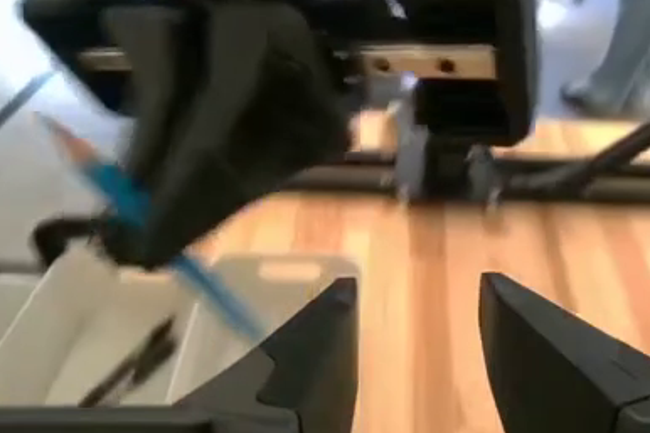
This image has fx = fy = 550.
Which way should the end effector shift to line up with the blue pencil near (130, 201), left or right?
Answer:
left
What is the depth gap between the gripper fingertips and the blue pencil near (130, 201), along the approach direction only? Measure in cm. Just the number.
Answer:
4.1
